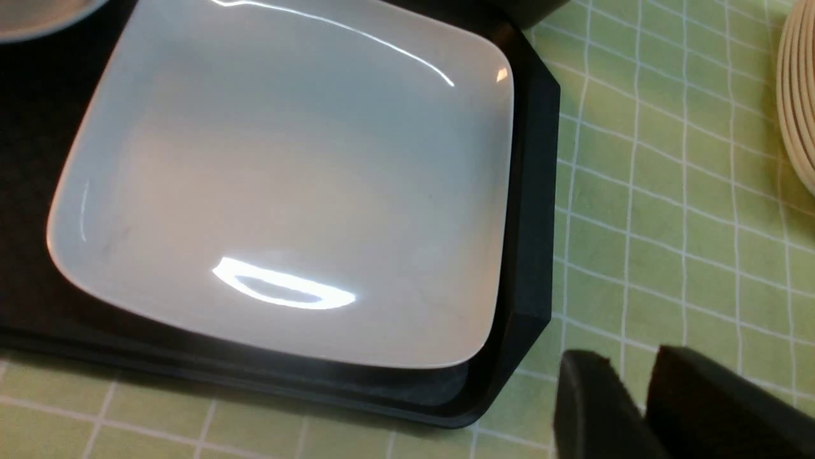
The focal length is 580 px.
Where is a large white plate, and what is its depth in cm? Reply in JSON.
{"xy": [278, 211], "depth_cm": 33.9}
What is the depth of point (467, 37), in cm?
39.0
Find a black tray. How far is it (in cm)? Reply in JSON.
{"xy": [58, 322], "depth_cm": 28.4}
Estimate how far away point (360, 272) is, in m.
0.342
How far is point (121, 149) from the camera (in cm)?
32.2
